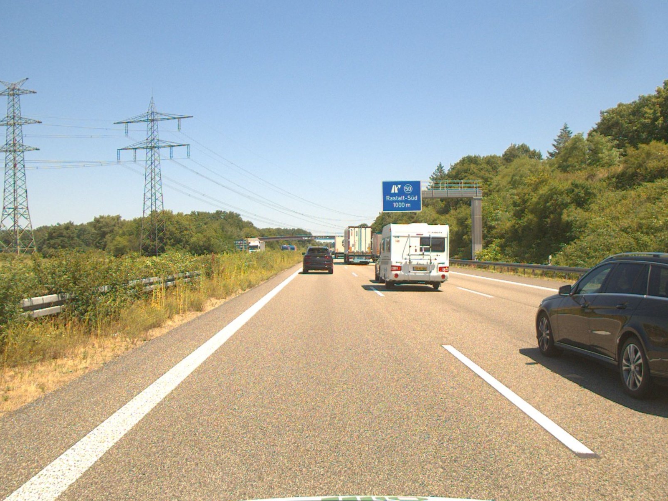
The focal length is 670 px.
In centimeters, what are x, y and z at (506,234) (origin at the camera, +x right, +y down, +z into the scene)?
(1687, -151, 6577)

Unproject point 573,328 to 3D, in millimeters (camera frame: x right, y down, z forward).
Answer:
(3229, 1005, 9066)

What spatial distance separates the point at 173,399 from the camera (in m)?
6.94

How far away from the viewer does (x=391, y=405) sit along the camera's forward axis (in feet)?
22.0

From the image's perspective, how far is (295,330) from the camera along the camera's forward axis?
42.0 feet

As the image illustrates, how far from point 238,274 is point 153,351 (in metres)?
18.5

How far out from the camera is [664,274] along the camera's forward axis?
6.87m

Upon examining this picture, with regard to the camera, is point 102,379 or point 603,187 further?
point 603,187

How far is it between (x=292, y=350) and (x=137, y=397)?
3606 millimetres

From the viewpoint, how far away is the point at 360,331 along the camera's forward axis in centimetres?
1285

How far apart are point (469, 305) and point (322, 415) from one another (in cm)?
1316

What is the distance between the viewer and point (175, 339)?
11480mm

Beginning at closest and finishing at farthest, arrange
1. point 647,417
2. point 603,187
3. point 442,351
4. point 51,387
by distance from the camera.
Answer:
point 647,417, point 51,387, point 442,351, point 603,187

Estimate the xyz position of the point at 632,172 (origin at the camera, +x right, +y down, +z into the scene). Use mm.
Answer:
(22928, -5716, 51528)

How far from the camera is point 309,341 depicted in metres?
11.1

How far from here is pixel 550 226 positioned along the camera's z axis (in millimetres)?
53256

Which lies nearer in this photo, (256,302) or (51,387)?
(51,387)

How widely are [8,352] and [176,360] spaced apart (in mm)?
2108

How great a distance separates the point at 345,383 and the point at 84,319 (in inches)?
228

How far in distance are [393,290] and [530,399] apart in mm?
18878

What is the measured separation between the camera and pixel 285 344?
1088cm

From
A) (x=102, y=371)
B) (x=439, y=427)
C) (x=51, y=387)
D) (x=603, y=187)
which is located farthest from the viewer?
(x=603, y=187)
